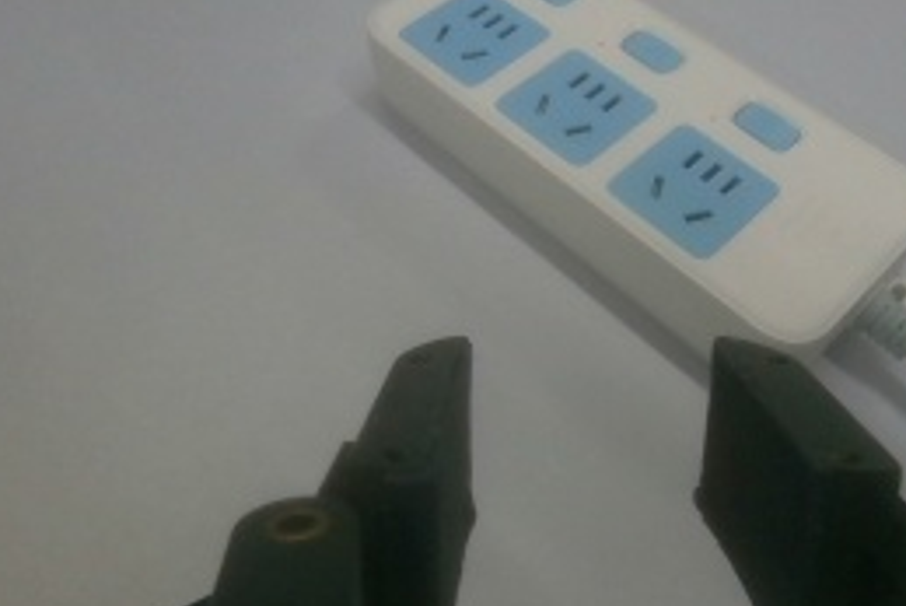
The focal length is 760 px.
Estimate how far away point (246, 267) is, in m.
0.22
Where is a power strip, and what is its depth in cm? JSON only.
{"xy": [732, 208], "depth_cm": 19.7}
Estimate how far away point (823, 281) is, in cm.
18.8
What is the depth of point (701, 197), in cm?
19.9
